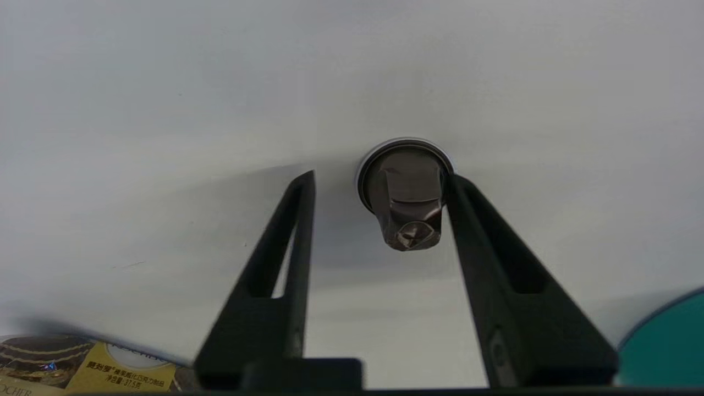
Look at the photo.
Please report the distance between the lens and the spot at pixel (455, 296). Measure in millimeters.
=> Around 166 millimeters
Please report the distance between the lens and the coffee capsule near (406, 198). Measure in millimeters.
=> Around 110 millimeters
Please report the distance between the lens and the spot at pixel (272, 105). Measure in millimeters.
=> Around 117 millimeters
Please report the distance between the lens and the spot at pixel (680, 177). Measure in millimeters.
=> Around 131 millimeters
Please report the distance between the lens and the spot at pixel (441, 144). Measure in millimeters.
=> Around 125 millimeters
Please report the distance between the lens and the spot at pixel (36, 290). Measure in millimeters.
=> Around 166 millimeters
